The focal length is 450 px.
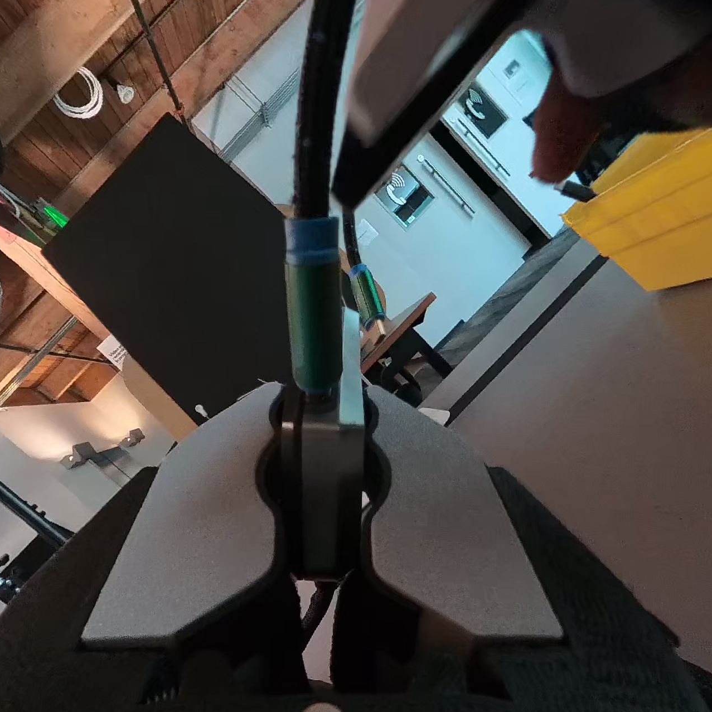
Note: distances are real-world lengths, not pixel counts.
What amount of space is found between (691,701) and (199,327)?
0.63m

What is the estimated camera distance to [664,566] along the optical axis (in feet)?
0.64

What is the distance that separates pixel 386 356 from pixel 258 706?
186.4cm

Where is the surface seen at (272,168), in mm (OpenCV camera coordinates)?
(-910, -1852, 4934)

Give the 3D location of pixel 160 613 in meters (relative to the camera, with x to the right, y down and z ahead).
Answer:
(-0.029, 0.038, 0.059)

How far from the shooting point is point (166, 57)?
4.00 meters

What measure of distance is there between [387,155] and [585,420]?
11.66 inches

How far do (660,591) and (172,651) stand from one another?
8.24 inches

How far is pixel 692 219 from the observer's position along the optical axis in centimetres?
33.7

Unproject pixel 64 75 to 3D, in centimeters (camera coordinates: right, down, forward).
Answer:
(-176.5, -162.5, 285.2)

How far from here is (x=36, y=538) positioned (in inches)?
61.60

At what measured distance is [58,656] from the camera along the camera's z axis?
0.05m

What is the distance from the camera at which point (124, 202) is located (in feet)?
2.23

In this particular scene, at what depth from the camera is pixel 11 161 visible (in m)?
3.36

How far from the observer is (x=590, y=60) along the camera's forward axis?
11.6 cm

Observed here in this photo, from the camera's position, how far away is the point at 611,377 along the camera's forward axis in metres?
0.36
